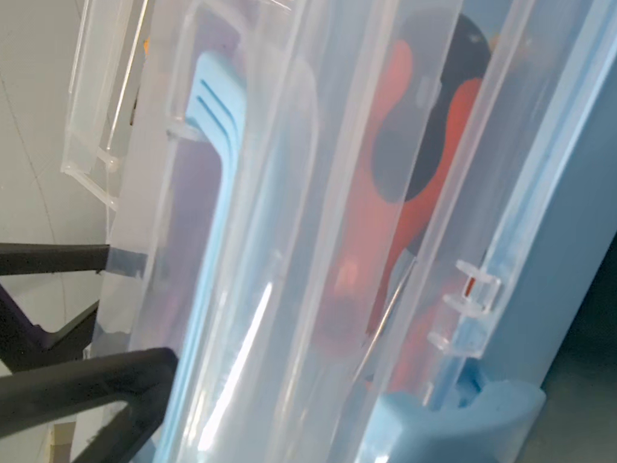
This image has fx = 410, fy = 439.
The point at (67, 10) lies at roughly 63.2 centimeters from the camera.
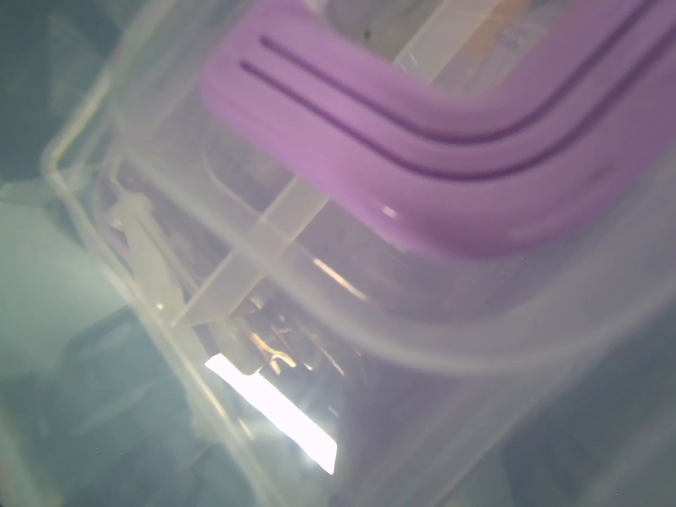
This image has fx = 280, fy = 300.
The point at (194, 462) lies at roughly 9.0 centimeters from the camera.
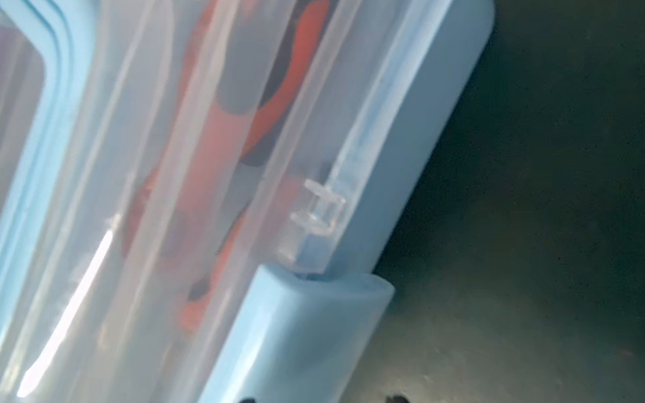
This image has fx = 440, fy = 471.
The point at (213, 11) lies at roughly 8.9 centimeters from the camera.
